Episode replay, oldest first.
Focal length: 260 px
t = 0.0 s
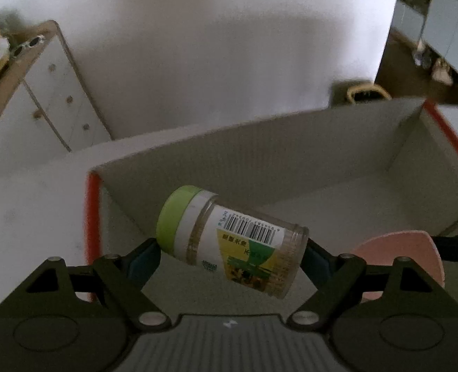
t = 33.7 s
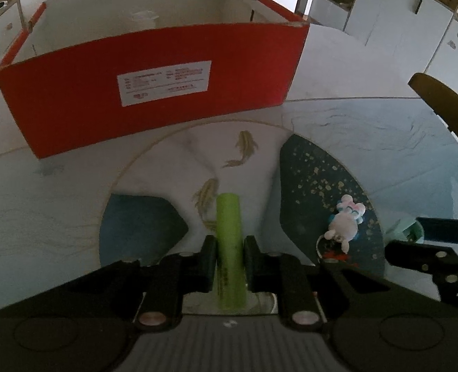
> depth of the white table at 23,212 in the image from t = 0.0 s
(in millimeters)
261mm
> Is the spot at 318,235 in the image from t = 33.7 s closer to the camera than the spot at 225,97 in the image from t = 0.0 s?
yes
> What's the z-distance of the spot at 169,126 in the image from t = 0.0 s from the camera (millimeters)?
1102mm
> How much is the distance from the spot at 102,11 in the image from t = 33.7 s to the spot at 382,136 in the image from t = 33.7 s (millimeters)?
411mm
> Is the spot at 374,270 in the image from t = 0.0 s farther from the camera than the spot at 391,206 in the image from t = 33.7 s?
no
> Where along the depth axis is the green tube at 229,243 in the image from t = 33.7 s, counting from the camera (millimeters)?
136mm
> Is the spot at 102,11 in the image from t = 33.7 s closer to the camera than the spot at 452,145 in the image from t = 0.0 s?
no
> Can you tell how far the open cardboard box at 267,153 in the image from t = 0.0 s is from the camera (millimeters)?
182mm
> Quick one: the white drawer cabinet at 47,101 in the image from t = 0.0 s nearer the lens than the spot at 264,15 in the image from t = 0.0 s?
yes
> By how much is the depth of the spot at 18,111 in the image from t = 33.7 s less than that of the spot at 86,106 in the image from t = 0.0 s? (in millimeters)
667mm
